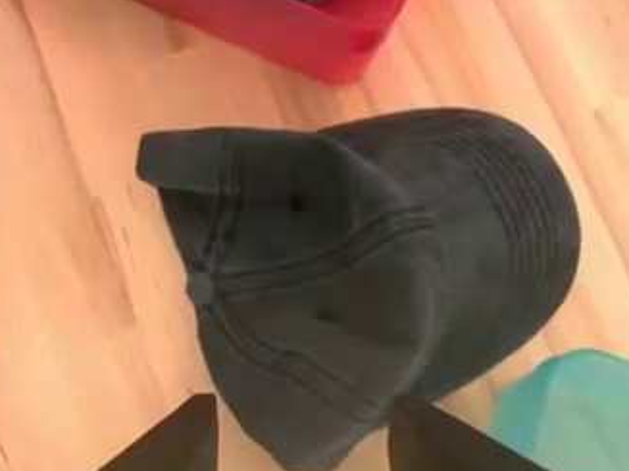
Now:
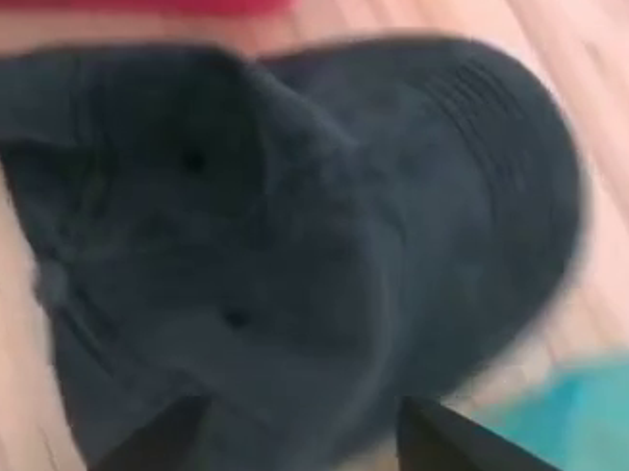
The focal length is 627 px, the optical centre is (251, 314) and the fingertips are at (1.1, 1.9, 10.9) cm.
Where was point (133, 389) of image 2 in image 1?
[257, 361]
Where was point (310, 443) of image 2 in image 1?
[377, 403]
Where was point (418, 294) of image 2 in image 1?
[453, 306]
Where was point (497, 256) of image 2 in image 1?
[511, 282]
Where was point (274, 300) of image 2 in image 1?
[352, 306]
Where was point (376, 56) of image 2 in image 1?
[429, 133]
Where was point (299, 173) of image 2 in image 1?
[373, 223]
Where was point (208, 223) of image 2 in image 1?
[307, 250]
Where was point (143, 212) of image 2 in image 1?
[261, 239]
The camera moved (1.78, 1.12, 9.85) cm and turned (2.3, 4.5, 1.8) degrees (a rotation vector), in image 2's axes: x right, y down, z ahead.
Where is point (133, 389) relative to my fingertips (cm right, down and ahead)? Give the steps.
In image 1: (257, 361)
Lens distortion: small
With the camera's turn undone = (257, 361) rotated by (-2.3, -4.5, -1.8) degrees = (209, 387)
Disparity in x = 209 - 133 = 76 px
Pixels from centre = 209 - 251 = -42 px
Depth = (focal length · move right - pixels from centre · move ahead) / disparity = (627 · 1.78 - (-42) · 9.85) / 76 = (1116.06 - (-413.7)) / 76 = 1529.76 / 76 = 20.1 cm
Right of the camera = (x - centre x) · depth / focal length = (133 - 251) · 20.1 / 627 = -3.8 cm
Down from the camera = (y - centre y) · depth / focal length = (389 - 314) · 20.1 / 627 = 2.4 cm
Offset = (right, down, depth) - fingertips = (-3.8, 2.4, 20.1) - (1.1, 1.9, 10.9) = (-4.9, 0.5, 9.2) cm
Would closing now pinch that exact spot? no
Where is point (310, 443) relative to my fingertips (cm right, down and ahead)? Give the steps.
In image 1: (377, 403)
Lens distortion: small
With the camera's turn undone = (377, 403) rotated by (-2.3, -4.5, -1.8) degrees = (330, 424)
Disparity in x = 330 - 310 = 20 px
Pixels from centre = 330 - 251 = 79 px
Depth = (focal length · move right - pixels from centre · move ahead) / disparity = (627 · 1.78 - 79 · 9.85) / 20 = (1116.06 - 778.15) / 20 = 337.91 / 20 = 16.9 cm
Right of the camera = (x - centre x) · depth / focal length = (310 - 251) · 16.9 / 627 = 1.6 cm
Down from the camera = (y - centre y) · depth / focal length = (443 - 314) · 16.9 / 627 = 3.5 cm
Offset = (right, down, depth) - fingertips = (1.6, 3.5, 16.9) - (1.1, 1.9, 10.9) = (0.5, 1.6, 6.0) cm
Would closing now pinch that exact spot? no
